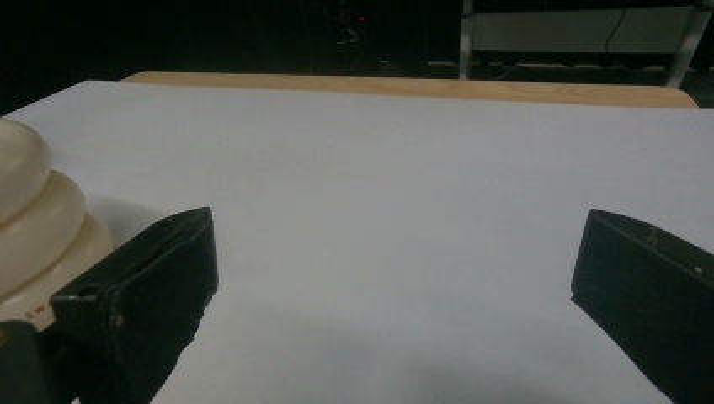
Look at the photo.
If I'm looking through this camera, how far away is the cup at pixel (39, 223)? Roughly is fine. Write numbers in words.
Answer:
One hundred eighty millimetres.
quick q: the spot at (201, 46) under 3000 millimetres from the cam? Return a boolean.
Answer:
True
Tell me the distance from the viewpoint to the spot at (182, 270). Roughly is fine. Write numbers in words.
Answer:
Seventy-one millimetres.
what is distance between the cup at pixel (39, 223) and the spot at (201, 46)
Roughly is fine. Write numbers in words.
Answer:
One thousand one hundred eighty-four millimetres.
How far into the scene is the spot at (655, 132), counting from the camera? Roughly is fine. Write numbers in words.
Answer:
Two hundred seventy-seven millimetres.
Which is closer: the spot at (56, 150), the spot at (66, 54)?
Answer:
The spot at (56, 150).
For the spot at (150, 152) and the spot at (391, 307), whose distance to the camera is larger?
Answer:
The spot at (150, 152).
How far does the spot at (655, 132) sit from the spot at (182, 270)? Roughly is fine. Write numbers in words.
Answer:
Three hundred forty millimetres.
